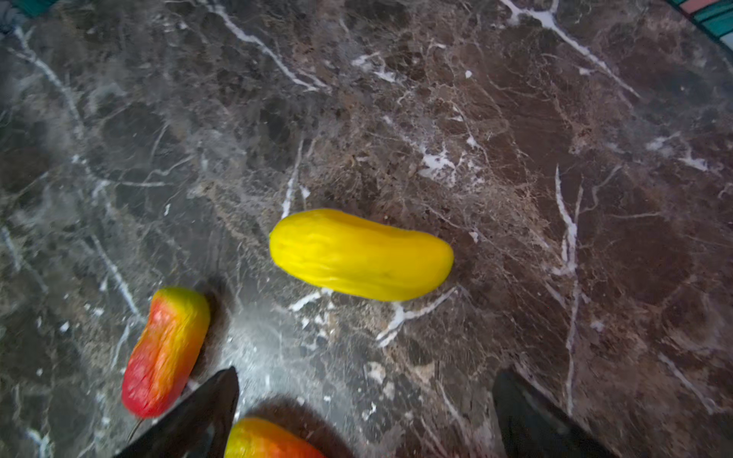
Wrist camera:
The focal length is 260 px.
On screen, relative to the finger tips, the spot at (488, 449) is lower.
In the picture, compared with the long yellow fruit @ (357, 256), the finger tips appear lower.
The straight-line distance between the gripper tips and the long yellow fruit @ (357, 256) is 69 millimetres.
